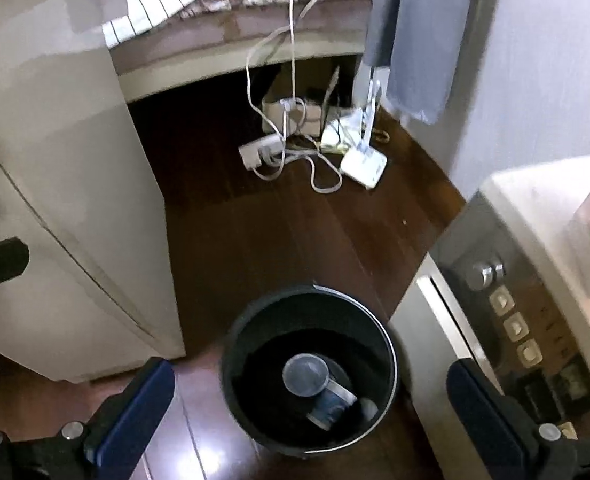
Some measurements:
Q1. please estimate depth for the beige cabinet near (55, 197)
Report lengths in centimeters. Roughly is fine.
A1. 28 centimeters.

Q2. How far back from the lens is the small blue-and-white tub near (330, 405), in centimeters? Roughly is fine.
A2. 54 centimeters.

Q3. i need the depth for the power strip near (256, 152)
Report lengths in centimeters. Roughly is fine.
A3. 96 centimeters.

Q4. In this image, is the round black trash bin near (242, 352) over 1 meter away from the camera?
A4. Nope.

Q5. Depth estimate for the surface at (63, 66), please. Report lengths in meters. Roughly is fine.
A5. 0.32 meters.

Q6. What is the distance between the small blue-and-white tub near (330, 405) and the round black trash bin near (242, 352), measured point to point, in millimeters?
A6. 209 millimeters.

